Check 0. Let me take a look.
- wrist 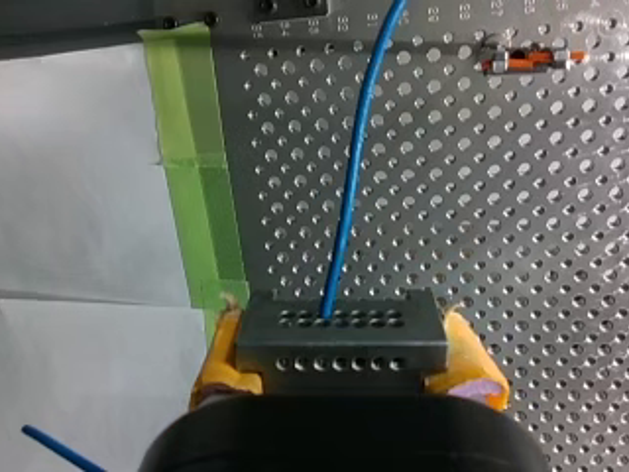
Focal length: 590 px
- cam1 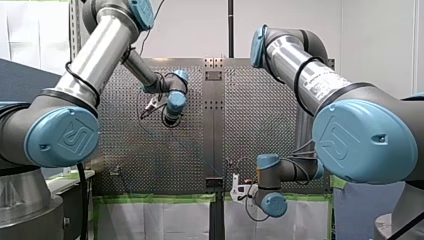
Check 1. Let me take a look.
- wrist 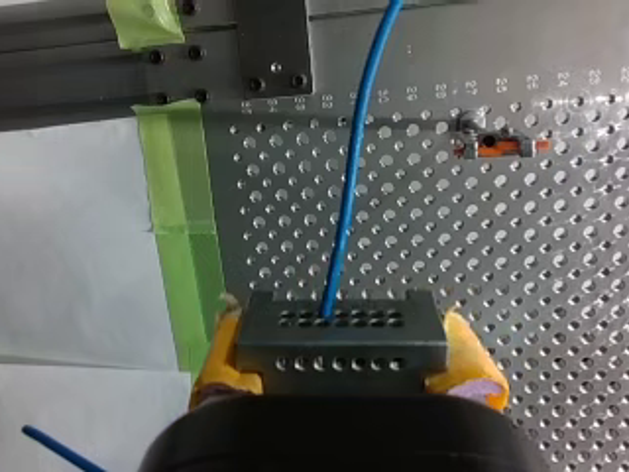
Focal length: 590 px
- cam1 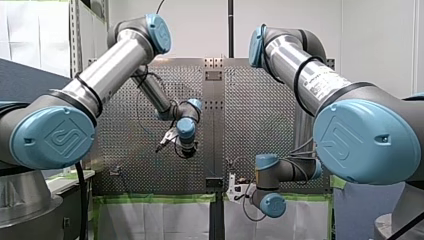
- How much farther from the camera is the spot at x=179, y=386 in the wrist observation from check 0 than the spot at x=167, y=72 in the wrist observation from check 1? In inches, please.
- 3.5 inches
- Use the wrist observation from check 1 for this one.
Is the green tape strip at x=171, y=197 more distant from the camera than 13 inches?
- Yes
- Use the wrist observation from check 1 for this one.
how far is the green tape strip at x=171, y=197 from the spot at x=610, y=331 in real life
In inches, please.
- 13.5 inches
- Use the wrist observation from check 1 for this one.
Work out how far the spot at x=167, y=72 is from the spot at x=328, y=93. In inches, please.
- 4.7 inches
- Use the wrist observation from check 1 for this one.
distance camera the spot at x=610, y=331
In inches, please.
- 17.0 inches
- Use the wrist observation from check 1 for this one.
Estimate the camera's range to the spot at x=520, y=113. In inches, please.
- 15.9 inches
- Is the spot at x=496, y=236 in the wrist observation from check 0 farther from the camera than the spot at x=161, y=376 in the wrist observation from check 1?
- No
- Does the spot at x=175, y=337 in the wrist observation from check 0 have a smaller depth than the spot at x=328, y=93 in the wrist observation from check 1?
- No
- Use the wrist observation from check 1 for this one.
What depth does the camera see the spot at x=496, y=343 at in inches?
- 17.6 inches
